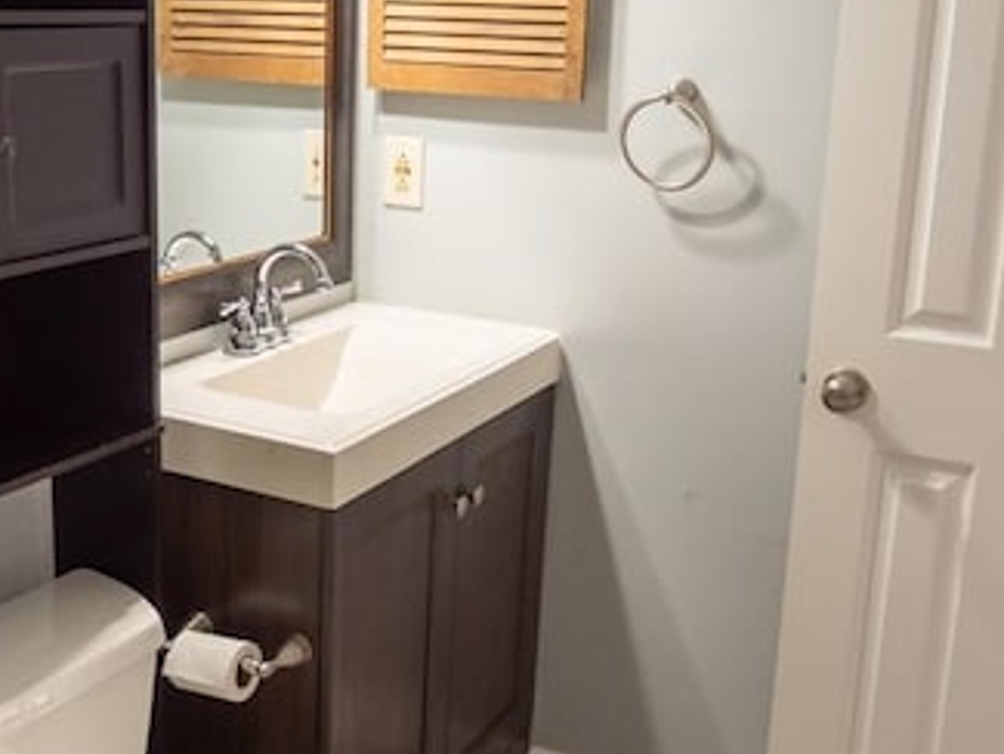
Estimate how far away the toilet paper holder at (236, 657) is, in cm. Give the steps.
Opposite edges: (167, 640), (307, 667)
True span ≈ 19.4 cm
Span in pixels = √((307 - 167)² + (667 - 640)²) = 143 px
Focal length ≈ 1400 px
Depth = focal length × true span / span in pixels = 1400 × 19.4 / 143 = 189.9 cm
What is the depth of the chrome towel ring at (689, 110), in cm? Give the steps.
Opposite edges: (645, 96), (691, 190)
True span ≈ 16.8 cm
Span in pixels = √((691 - 645)² + (190 - 96)²) = 105 px
Depth = focal length × true span / span in pixels = 1400 × 16.8 / 105 = 224.0 cm
